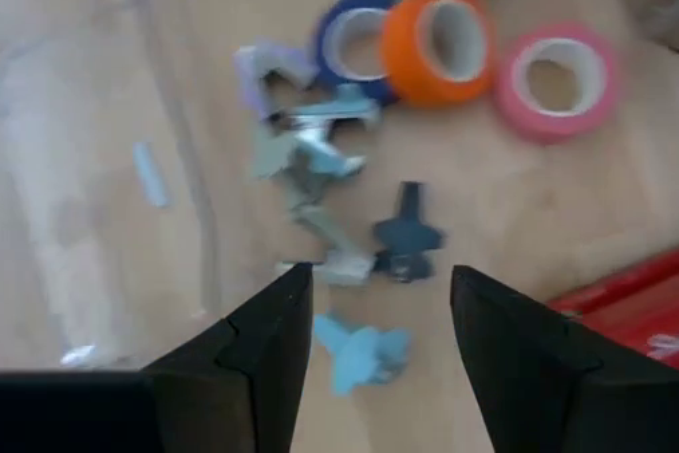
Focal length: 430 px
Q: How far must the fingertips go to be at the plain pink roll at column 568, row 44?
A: Close to 194 millimetres.
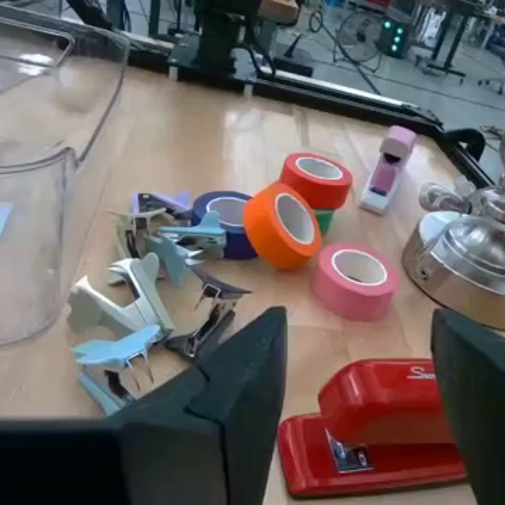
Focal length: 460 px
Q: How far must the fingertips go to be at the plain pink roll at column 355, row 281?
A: Close to 209 millimetres.
